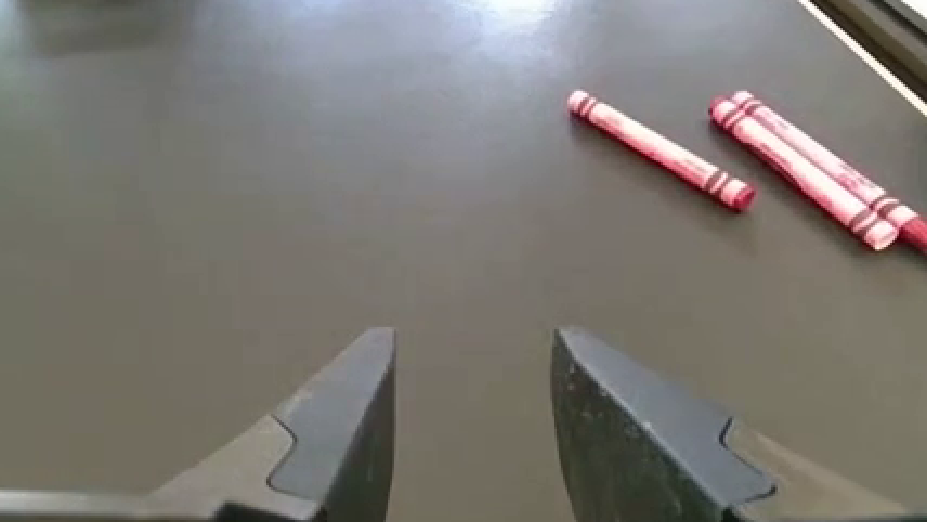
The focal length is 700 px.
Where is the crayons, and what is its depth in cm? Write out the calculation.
Location: (661, 150)
Opposite edges: (568, 99), (750, 203)
Size in pixels = sqrt((750 - 568)^2 + (203 - 99)^2) = 210 px
Physical size: about 8.1 cm
Depth = focal length * physical size / size in pixels = 700 * 8.1 / 210 = 27.0 cm
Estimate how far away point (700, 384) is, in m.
0.197
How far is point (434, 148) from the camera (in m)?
0.283
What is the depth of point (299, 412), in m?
0.076
